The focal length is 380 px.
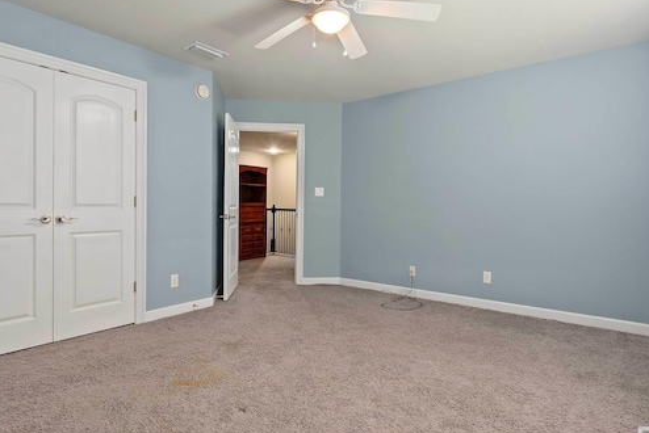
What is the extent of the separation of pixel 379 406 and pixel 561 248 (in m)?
2.56

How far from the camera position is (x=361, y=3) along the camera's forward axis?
2026 millimetres

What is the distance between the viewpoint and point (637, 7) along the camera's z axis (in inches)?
102

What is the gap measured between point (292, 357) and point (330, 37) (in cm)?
247

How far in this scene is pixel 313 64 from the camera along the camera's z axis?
3.59 metres

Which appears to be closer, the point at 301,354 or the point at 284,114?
the point at 301,354

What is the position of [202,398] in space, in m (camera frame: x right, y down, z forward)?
(-0.66, 0.97, 2.02)

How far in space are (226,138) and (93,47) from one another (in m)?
1.42

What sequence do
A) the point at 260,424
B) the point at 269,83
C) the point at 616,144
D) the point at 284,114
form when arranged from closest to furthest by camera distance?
the point at 260,424, the point at 616,144, the point at 269,83, the point at 284,114

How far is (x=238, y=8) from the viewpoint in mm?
2506

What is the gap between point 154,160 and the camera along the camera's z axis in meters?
3.32

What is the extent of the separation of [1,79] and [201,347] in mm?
2289

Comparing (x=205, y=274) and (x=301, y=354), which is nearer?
(x=301, y=354)

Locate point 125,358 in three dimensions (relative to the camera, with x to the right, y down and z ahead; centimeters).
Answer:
(-134, 95, 249)

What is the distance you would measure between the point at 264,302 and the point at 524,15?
3.40 meters

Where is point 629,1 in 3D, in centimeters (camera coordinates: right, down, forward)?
(199, -140, 252)

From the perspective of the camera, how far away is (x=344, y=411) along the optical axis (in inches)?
76.2

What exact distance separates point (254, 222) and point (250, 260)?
80cm

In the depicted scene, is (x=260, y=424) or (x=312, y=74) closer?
(x=260, y=424)

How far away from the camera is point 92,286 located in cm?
295

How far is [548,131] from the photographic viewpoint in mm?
3617

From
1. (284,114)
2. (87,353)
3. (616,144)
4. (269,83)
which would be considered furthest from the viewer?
(284,114)

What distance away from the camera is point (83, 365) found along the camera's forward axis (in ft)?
7.77
